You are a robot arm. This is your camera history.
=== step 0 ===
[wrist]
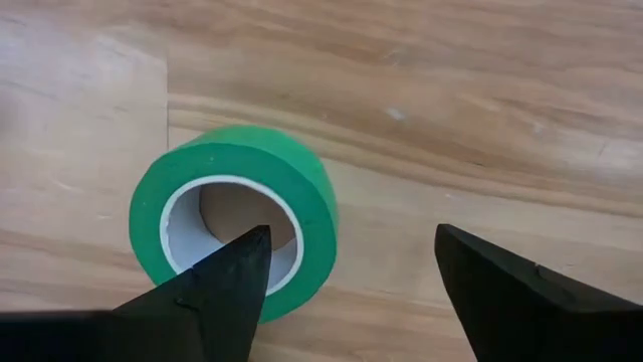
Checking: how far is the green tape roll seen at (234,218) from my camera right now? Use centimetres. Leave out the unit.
12.7

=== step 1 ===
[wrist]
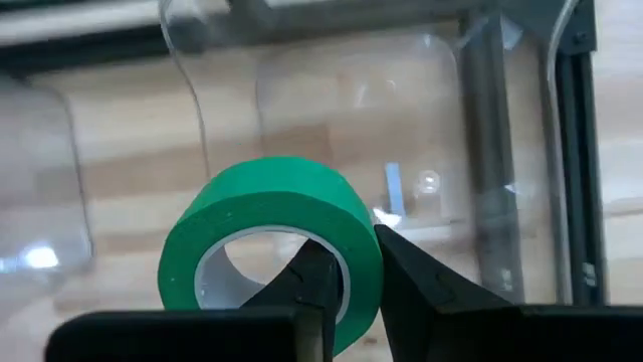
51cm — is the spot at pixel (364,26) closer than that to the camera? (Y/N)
Y

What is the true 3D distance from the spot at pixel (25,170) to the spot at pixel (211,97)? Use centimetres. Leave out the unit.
15.7

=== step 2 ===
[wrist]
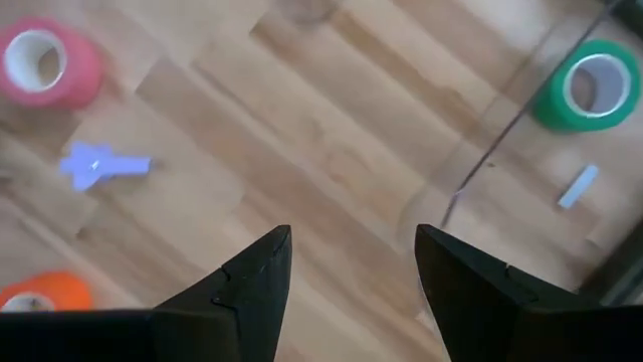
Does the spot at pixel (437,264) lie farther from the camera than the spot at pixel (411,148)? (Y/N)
N

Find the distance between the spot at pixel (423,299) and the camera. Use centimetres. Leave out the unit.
26.5

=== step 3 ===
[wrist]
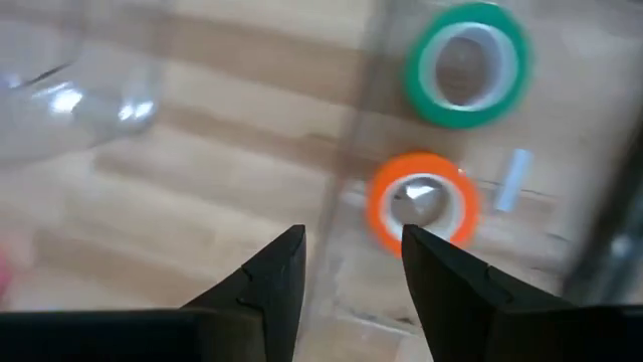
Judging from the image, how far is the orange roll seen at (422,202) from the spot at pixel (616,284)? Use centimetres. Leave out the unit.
13.4

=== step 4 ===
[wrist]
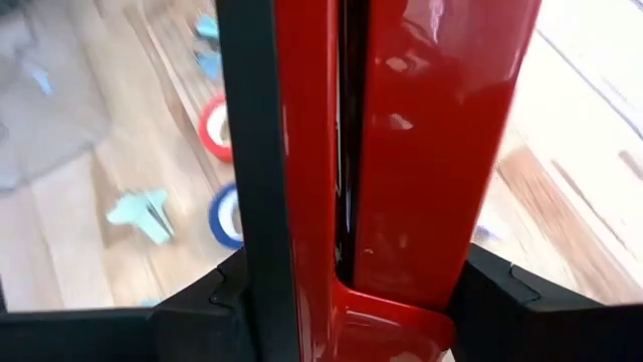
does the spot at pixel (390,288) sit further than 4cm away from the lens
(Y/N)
Y

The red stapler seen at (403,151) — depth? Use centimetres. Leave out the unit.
5.7

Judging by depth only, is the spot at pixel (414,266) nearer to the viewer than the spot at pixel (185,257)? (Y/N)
Y

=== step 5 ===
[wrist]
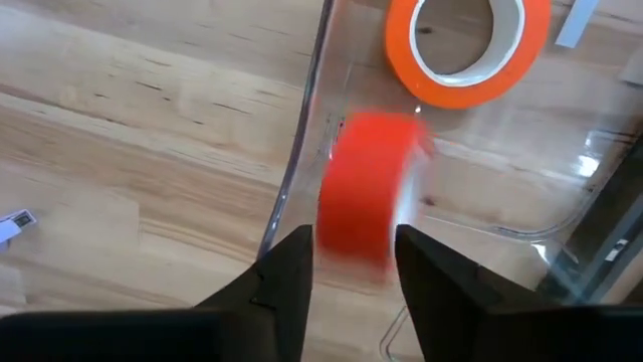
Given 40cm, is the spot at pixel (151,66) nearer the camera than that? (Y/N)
Y

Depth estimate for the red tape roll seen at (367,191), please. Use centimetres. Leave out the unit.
10.1

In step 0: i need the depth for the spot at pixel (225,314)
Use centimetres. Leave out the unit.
6.9

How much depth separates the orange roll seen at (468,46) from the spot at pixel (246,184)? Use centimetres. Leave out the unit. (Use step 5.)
4.3

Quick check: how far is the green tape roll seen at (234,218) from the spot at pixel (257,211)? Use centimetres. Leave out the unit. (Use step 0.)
1.0

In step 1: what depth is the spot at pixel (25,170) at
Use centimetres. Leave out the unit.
24.8

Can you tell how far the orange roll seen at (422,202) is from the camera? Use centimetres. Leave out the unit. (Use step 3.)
21.1

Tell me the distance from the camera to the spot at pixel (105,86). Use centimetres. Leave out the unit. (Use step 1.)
24.2

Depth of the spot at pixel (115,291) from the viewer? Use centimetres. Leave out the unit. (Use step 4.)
29.3

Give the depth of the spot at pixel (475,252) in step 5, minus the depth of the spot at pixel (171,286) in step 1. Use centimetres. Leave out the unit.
11.6

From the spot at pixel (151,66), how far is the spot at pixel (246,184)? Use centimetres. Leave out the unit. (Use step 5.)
8.1

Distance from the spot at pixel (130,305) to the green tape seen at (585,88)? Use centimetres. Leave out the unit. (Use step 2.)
40.2

